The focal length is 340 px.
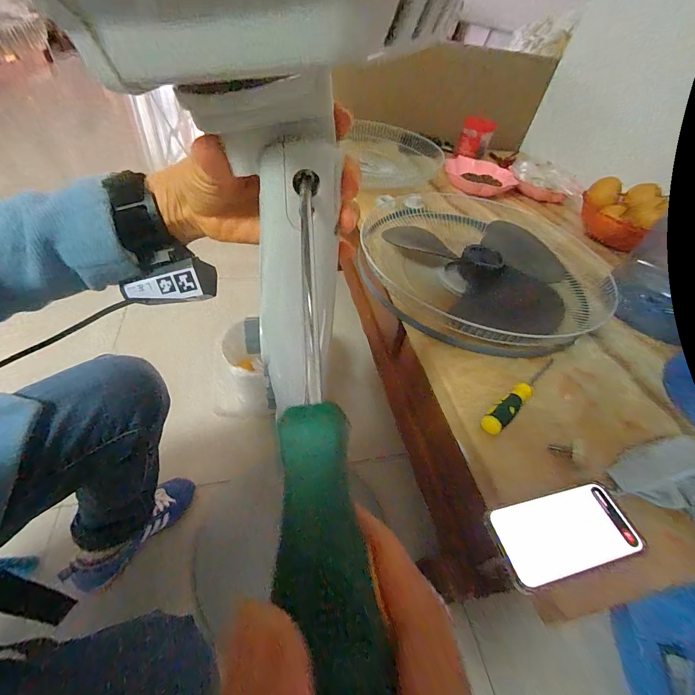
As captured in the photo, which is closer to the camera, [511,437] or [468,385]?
[511,437]

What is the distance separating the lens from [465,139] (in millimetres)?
1062

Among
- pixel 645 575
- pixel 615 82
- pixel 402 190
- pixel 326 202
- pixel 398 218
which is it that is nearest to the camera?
pixel 326 202

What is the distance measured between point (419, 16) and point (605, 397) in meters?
0.549

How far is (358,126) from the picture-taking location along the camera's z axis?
44.42 inches

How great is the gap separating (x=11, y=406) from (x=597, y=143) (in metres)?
2.233

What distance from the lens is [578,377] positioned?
50.2 cm

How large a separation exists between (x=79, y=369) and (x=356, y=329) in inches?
27.38

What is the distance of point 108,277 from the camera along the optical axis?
260 millimetres

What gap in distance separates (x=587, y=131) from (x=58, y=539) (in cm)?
240.9

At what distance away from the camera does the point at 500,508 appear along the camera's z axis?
34.7cm

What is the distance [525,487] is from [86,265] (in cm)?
45.6

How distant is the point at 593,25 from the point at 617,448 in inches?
76.56

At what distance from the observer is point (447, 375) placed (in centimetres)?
47.8

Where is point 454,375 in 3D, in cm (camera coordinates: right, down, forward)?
(15.0, 3.9, 47.6)

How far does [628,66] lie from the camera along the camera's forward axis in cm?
144.3

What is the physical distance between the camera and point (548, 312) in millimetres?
513

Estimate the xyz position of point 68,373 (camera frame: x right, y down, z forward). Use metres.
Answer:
(-0.342, 0.032, 0.415)

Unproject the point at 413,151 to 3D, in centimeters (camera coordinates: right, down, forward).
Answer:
(21.8, -65.0, 112.2)

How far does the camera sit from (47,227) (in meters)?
0.231

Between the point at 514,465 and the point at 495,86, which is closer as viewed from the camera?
the point at 514,465

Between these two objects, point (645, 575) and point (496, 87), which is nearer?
point (645, 575)

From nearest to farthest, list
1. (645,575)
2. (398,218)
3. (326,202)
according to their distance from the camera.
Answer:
(326,202) < (645,575) < (398,218)
